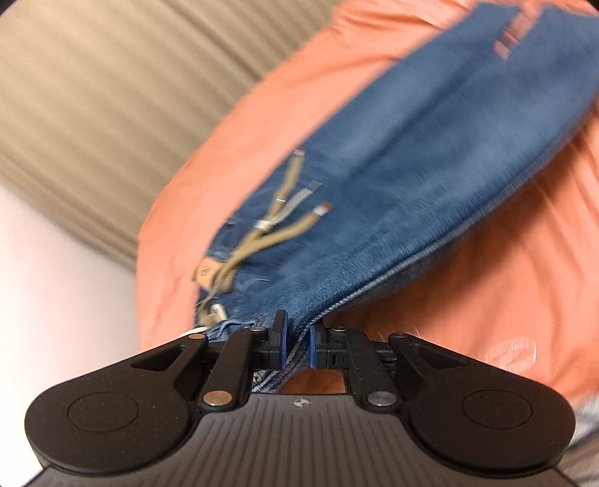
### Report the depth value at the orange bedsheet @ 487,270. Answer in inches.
8.7

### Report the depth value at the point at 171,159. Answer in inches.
55.6

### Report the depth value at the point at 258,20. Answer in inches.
47.2

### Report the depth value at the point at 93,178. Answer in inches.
48.8

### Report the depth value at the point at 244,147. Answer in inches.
25.9

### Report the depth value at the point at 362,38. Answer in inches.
25.2

